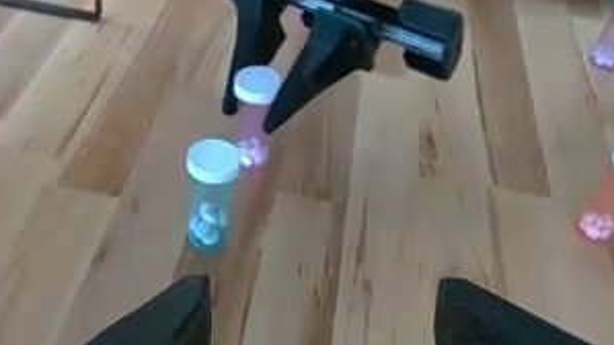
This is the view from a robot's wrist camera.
Q: How far from the camera would you say the point at (588, 159) is?
A: around 47.6 centimeters
Q: How far from the camera would you say the point at (259, 66) is?
A: around 39.3 centimeters
Q: How far from the camera would you say the point at (376, 105) is?
A: around 48.5 centimeters
Q: How far from the camera would you say the point at (146, 7) is?
A: around 53.1 centimeters
Q: How far from the camera would you say the point at (337, 239) is?
A: around 38.7 centimeters
